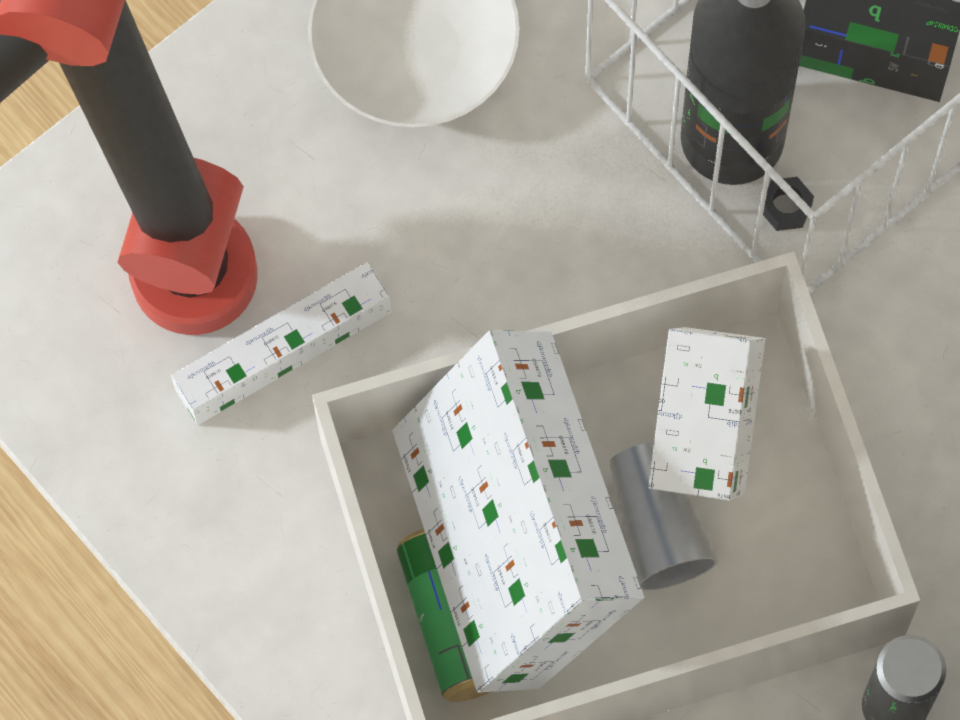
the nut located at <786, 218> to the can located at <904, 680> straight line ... 0.4 metres
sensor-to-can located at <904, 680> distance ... 2.6 metres
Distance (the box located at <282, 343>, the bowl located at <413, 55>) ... 0.3 metres
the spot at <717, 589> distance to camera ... 2.8 metres
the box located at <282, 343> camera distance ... 2.8 metres
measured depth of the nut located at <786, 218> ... 2.9 metres
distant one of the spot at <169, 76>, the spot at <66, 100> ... The spot at <66, 100>
